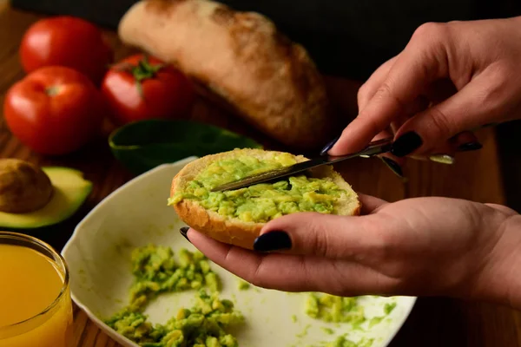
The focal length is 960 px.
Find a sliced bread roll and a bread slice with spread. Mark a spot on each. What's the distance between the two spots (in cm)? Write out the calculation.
Sliced bread roll: pixel (232, 220), depth: about 58.0 cm
Bread slice with spread: pixel (257, 198), depth: about 59.7 cm
Difference in the image plane: about 2.0 cm
Depth difference = 59.7 - 58.0 = 1.7 cm
Straight-line distance = sqrt(difference in the image plane^2 + depth difference^2) = sqrt(2.0^2 + 1.7^2) = 2.6 cm
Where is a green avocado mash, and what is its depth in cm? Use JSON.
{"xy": [259, 193], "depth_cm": 60.0}
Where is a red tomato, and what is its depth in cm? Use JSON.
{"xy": [146, 90], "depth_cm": 85.1}
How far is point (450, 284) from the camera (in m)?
0.547
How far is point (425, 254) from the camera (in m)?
0.533
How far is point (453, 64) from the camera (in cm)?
66.2
